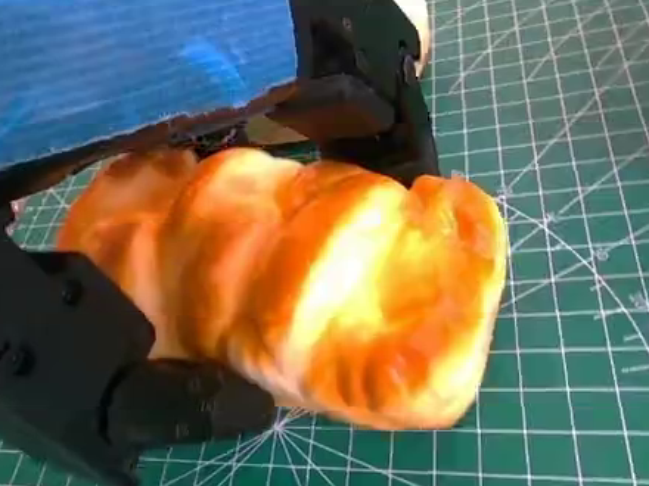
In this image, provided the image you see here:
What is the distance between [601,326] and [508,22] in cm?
12.5

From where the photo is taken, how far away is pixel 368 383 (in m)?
0.102

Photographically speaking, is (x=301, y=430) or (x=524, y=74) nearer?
(x=301, y=430)

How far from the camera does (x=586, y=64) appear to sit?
0.191m

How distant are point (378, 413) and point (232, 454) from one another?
56 millimetres

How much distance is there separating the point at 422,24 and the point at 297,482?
5.62 inches

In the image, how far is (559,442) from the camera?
4.88 inches

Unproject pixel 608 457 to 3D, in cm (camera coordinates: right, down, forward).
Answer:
(5.8, 4.4, 12.0)

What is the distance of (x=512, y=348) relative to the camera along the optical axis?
140mm

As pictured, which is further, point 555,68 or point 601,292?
point 555,68

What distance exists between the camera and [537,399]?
13.0 cm

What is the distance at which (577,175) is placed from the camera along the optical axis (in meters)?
0.165

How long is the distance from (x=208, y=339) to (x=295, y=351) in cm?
1.8

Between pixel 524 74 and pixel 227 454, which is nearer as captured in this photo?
pixel 227 454

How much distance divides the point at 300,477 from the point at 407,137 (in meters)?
0.085

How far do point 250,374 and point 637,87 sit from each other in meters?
0.146

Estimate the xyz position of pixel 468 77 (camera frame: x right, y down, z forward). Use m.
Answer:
(0.049, -0.056, 0.203)

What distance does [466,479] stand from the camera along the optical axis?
124 mm

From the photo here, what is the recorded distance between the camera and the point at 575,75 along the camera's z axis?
0.189 meters

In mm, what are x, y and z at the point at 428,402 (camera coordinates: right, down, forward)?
(18, 28, 101)

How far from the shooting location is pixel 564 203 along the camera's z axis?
0.161 m
